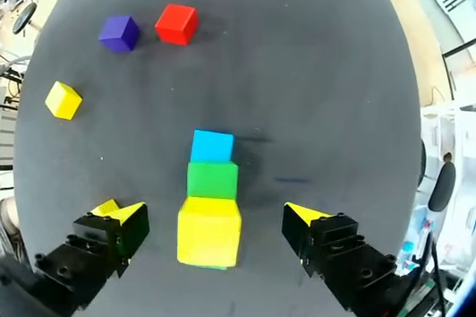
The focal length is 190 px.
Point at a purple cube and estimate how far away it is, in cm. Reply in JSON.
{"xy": [120, 33], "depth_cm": 14.7}
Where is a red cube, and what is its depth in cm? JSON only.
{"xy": [175, 27], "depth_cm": 14.9}
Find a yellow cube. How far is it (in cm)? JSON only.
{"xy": [62, 101], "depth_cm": 14.4}
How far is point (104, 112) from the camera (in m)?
0.173
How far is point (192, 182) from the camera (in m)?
0.113
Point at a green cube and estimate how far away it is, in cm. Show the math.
Location: (209, 179)
Opposite edges: (188, 178), (237, 181)
Apparent span = sqrt((237 - 188)^2 + (181 - 178)^2) = 49 px
Physical span ≈ 3.0 cm
Distance = focal length * physical span / apparent span = 190 * 3.0 / 49 = 11.6 cm
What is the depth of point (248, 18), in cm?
17.8
